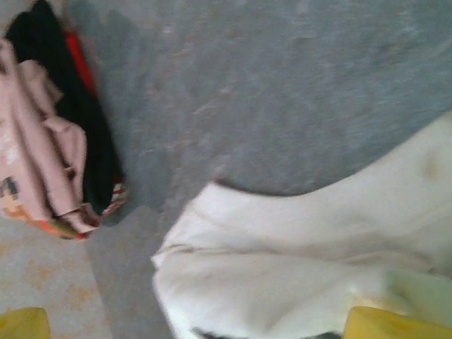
How far should you strafe to line up with the cloth located at (256, 269)? Measure in cm. 3.0 cm right
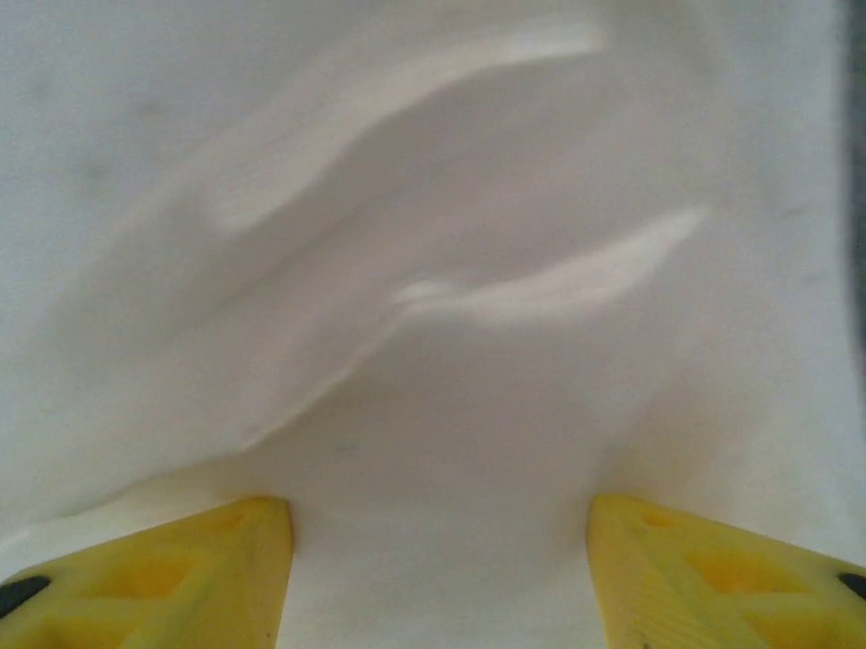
How far should you strafe to line up with the white fabric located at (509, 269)? Measure in cm. 1.0 cm right
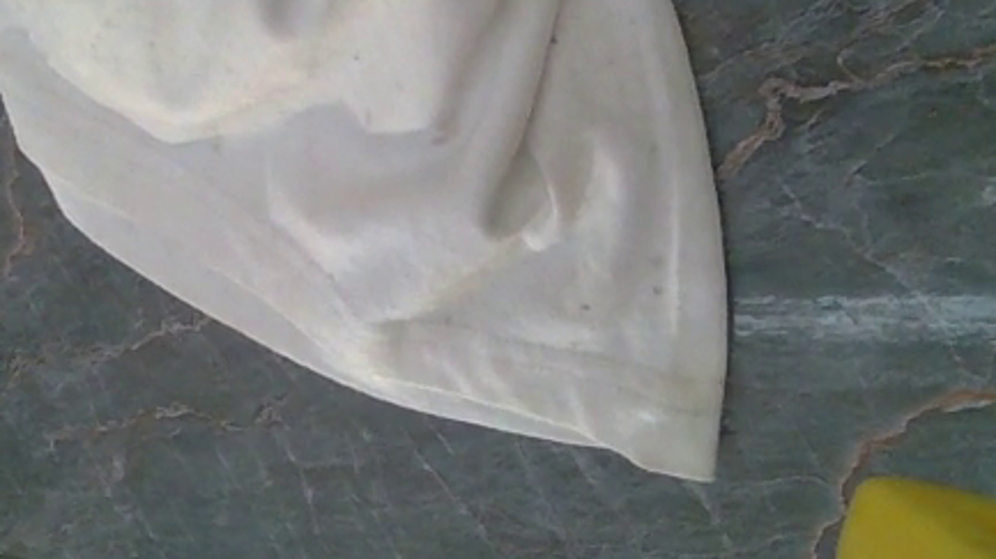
How far should you strafe to line up with the white cloth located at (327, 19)? Measure in cm. 1.2 cm left
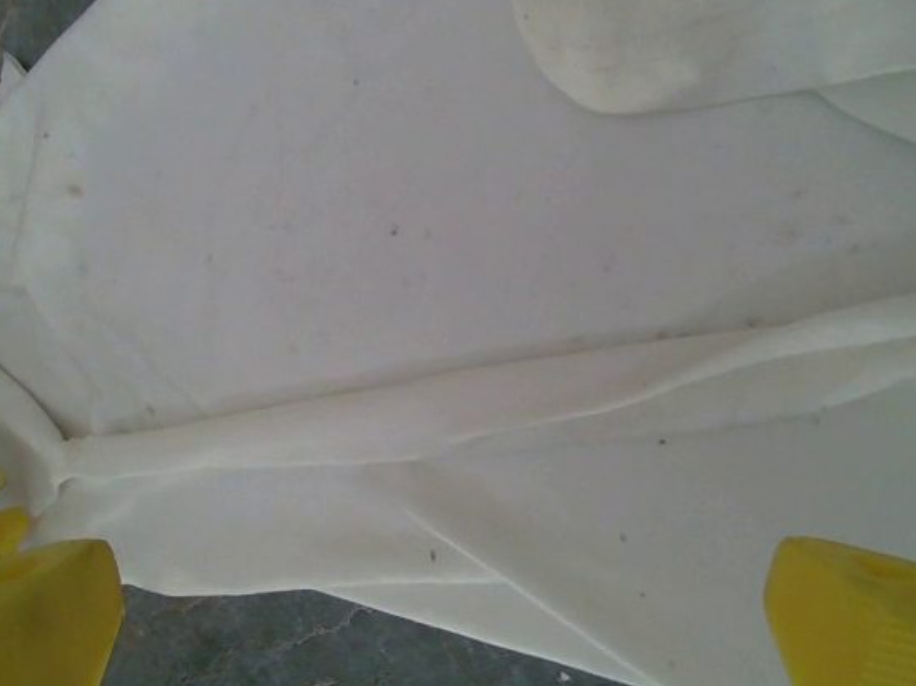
How far should you strafe to line up with the white fabric located at (312, 303)? Measure in cm. 5.3 cm left
